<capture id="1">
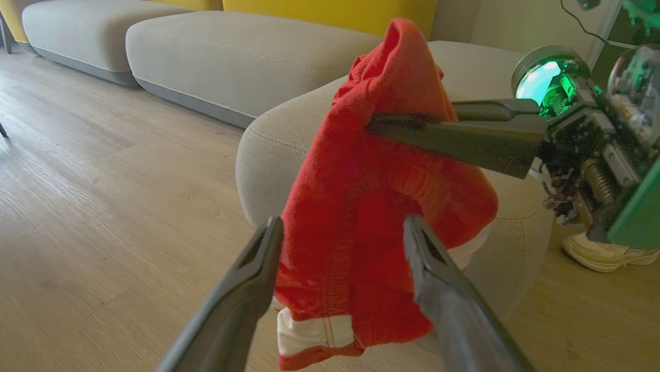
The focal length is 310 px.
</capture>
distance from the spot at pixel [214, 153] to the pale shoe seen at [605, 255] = 122.8 cm
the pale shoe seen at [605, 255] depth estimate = 69.5 cm
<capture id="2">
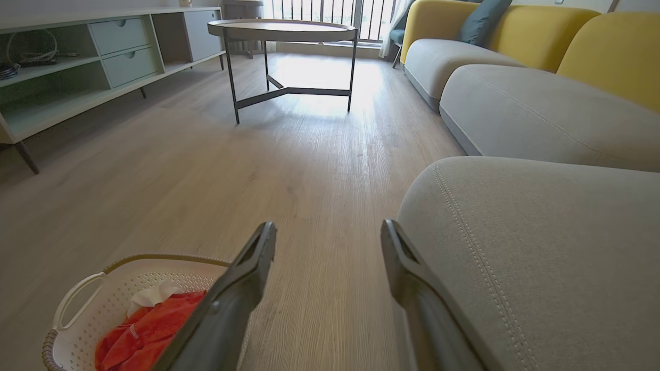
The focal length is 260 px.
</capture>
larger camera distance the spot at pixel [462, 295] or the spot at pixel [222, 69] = the spot at pixel [222, 69]
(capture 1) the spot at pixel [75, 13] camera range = 155.9 cm
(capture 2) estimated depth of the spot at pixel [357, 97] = 189.8 cm
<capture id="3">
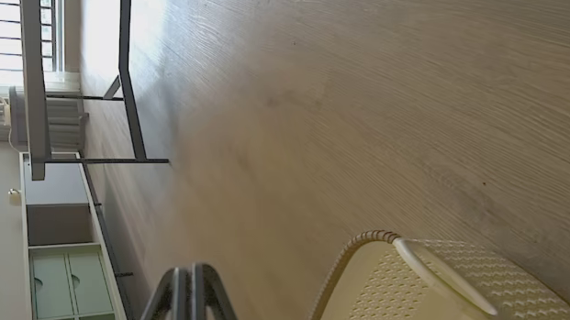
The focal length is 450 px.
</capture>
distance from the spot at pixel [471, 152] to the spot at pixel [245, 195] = 57.2 cm
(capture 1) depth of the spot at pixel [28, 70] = 184.6 cm
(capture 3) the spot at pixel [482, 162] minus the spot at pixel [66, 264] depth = -116.6 cm
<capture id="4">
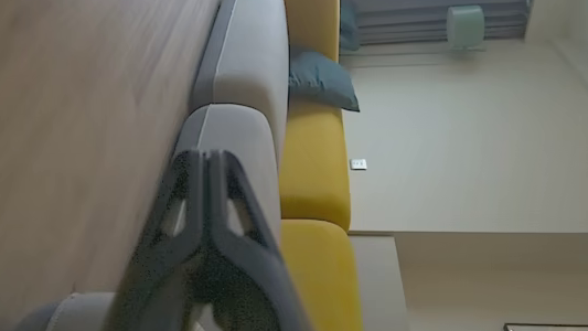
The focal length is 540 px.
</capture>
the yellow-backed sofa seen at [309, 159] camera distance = 252.4 cm
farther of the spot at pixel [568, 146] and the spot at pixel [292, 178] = the spot at pixel [568, 146]
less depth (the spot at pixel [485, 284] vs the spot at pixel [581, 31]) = the spot at pixel [485, 284]
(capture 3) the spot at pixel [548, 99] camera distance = 49.9 cm
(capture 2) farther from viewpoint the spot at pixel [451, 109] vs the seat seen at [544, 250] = the spot at pixel [451, 109]
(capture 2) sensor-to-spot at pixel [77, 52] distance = 116.3 cm
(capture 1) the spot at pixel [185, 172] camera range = 104.7 cm
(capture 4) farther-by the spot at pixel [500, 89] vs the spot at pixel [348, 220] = 105.7 cm
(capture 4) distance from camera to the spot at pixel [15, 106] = 85.9 cm
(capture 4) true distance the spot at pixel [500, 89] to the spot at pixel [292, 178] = 171.8 cm
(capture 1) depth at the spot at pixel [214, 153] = 113.9 cm
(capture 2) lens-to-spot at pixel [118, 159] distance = 110.7 cm
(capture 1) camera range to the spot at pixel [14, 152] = 112.2 cm
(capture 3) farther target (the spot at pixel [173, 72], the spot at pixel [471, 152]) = the spot at pixel [173, 72]
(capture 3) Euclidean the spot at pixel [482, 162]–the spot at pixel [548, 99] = 9.0 cm
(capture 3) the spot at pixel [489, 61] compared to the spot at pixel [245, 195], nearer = the spot at pixel [489, 61]
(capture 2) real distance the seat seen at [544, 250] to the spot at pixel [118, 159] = 142.2 cm
